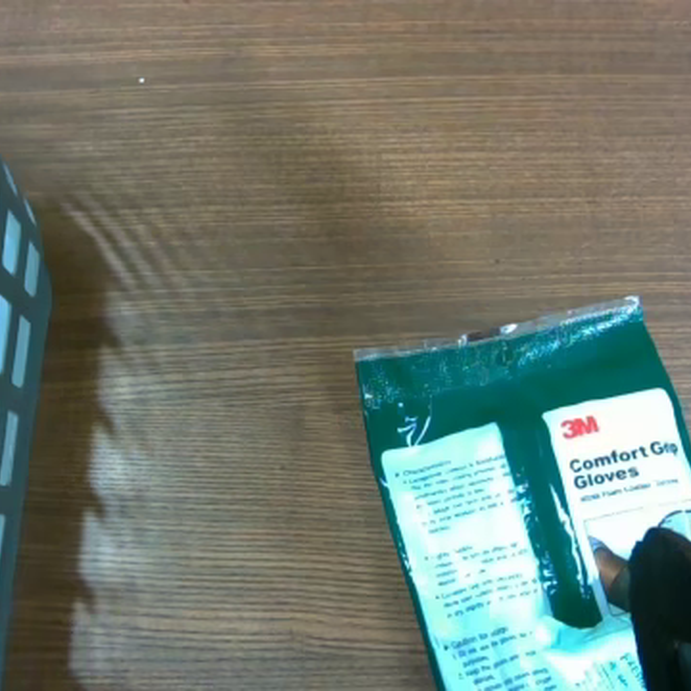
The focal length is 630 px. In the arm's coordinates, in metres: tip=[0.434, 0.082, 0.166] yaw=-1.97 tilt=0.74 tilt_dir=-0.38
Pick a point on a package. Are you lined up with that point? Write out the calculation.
Package: at (532, 457)
Going straight down, the gripper lands at: (312, 544)
Offset right in the picture ≈ 0.091 m
Offset up in the picture ≈ 0.035 m
Picture right, in the arm's axes = (cos(yaw), sin(yaw)) = (cos(-1.97), sin(-1.97)) = (-0.389, -0.921)
Picture up, in the arm's axes = (-sin(yaw), cos(yaw)) = (0.921, -0.389)
Move = offset right × picture right + offset up × picture up = 0.091 × (-0.389, -0.921) + 0.035 × (0.921, -0.389) = (-0.003, -0.097) m
New position = tip + move = (0.434, 0.082) + (-0.003, -0.097) = (0.431, -0.015) m
Distance to move = √((-0.003)² + (-0.097)²) = 0.097 m
Lined up (within 0.02 m)? 0.097 ≥ 0.02, so no
